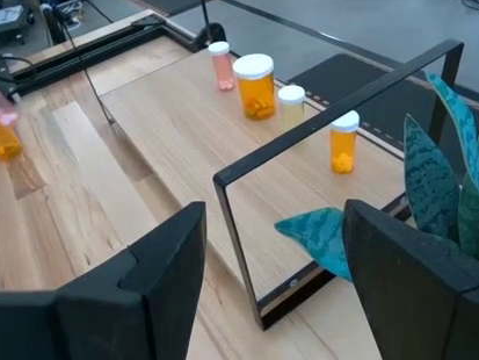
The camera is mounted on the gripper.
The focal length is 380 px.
(1) To push the small pinkish bottle at [219, 47] closer to the small orange bottle at [343, 135], which way in the camera image should the gripper shove it, left or right?
a: left b: right
Solution: b
(2) Which direction in the picture, right or left, would the small orange bottle at [343, 135] travel if it were pushed directly toward the gripper?
a: left b: right
Solution: a
